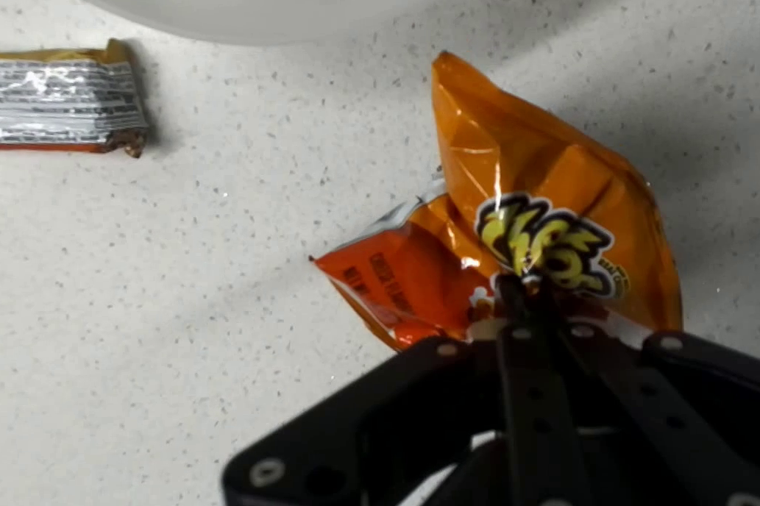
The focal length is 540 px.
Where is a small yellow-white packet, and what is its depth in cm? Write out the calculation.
Pixel: (36, 99)
Opposite edges: (51, 49), (51, 150)
Span in the image = 150 - 49 = 101 px
Real span ≈ 4.1 cm
Distance from the camera = focal length × real span / span in the image = 540 × 4.1 / 101 = 21.9 cm
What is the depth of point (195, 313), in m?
0.279
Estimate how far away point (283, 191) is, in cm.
25.3
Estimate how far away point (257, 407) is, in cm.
29.7
